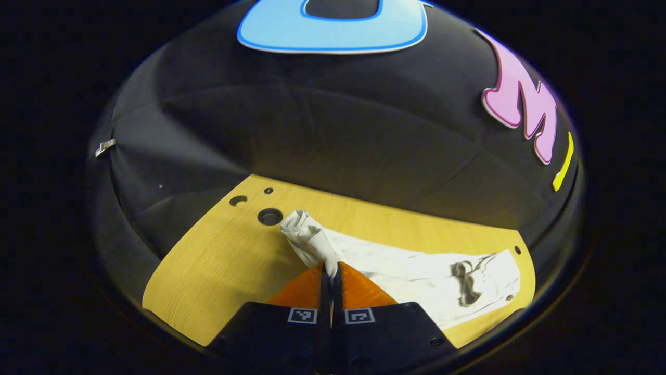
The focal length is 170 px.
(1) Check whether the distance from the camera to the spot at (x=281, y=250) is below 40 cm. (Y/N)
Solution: Y.
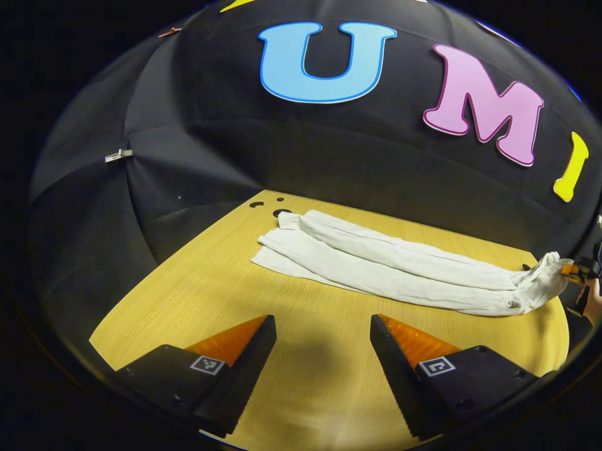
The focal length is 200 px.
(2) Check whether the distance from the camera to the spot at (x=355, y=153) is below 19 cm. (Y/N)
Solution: N.
